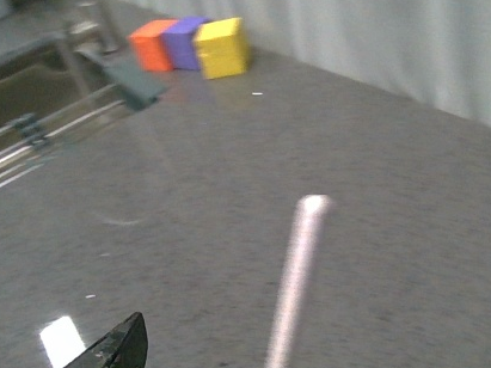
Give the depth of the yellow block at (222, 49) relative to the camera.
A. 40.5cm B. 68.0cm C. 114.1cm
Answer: B
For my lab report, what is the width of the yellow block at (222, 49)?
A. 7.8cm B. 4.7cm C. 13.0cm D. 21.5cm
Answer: A
